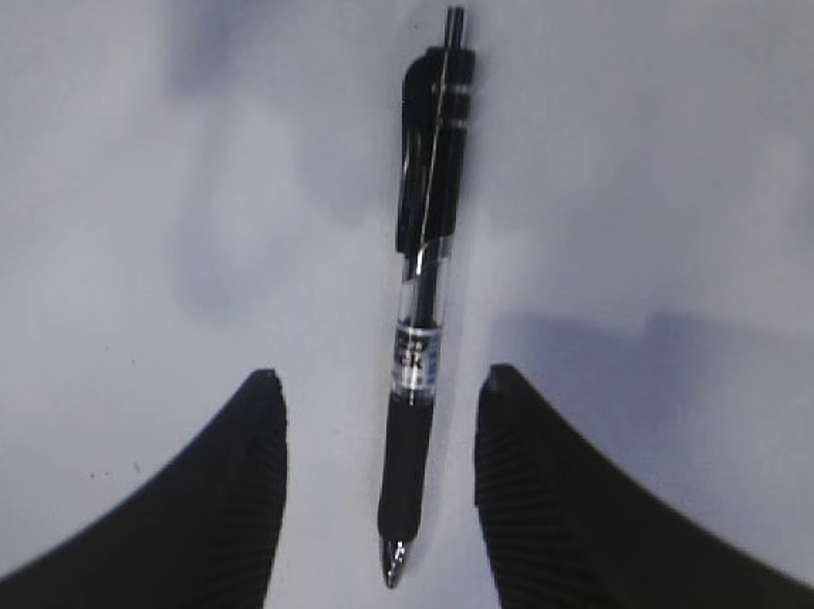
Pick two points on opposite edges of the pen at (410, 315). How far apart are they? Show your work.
Real size: about 13.4 cm
Edge pixels: (382, 563), (441, 45)
Size in the image = sqrt((441 - 382)^2 + (563 - 45)^2) = 521 px
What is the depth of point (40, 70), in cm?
18.3
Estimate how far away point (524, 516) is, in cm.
8.8
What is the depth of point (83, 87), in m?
0.182
